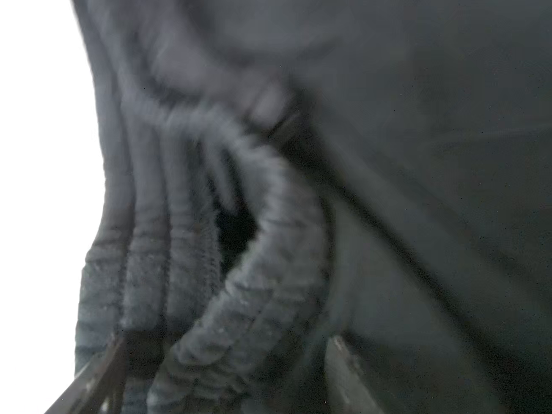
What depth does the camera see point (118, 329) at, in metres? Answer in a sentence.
Point (118, 329) lies at roughly 0.108 metres from the camera.

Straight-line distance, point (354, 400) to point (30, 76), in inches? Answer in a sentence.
Going straight from point (354, 400) to point (30, 76) covers 9.1 inches.

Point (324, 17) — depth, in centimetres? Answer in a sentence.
The camera sees point (324, 17) at a depth of 11.8 centimetres.

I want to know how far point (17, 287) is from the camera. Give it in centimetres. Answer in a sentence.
The distance from the camera to point (17, 287) is 14.6 centimetres.

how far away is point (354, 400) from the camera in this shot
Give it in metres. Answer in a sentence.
The range from the camera to point (354, 400) is 0.081 metres.

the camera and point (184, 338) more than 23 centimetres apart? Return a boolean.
False

